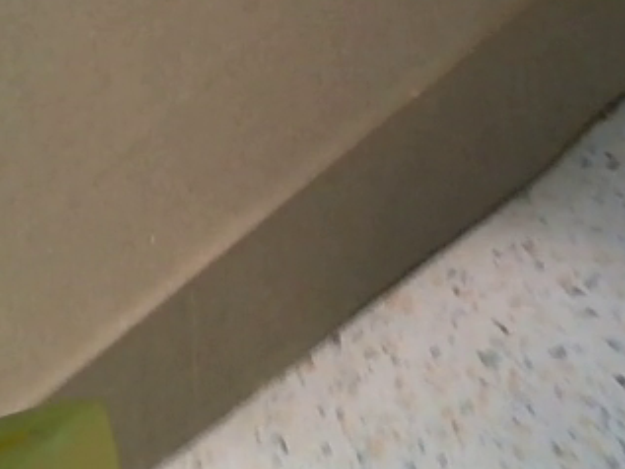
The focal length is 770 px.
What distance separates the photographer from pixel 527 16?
0.536 feet

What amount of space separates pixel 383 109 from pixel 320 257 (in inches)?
1.47

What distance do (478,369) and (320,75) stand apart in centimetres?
7.7

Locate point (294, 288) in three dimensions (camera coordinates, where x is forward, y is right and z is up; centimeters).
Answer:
(18.4, -0.4, -1.2)

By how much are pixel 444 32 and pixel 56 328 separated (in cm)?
12.5

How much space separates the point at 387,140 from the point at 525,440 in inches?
2.81

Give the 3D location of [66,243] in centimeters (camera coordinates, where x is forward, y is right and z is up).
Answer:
(21.1, -6.3, -0.2)

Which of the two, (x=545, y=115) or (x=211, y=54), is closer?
(x=545, y=115)

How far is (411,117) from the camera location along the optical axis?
0.571ft

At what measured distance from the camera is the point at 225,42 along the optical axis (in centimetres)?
19.4

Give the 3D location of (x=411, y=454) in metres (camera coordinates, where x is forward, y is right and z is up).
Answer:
(0.172, 0.022, -0.048)

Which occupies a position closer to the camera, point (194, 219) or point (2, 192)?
point (194, 219)

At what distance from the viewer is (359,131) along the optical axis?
7.05 inches

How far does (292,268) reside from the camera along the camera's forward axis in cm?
18.5

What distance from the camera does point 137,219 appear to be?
20.3 cm

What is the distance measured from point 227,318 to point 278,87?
2.23 inches

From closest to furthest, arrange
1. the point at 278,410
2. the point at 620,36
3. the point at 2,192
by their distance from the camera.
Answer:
the point at 620,36
the point at 278,410
the point at 2,192

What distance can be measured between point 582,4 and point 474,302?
69 mm

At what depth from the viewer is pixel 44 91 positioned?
0.22 meters

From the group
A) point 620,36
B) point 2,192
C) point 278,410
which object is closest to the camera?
point 620,36

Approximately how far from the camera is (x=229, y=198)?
7.57 inches

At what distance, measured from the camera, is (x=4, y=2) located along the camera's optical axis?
22.4cm
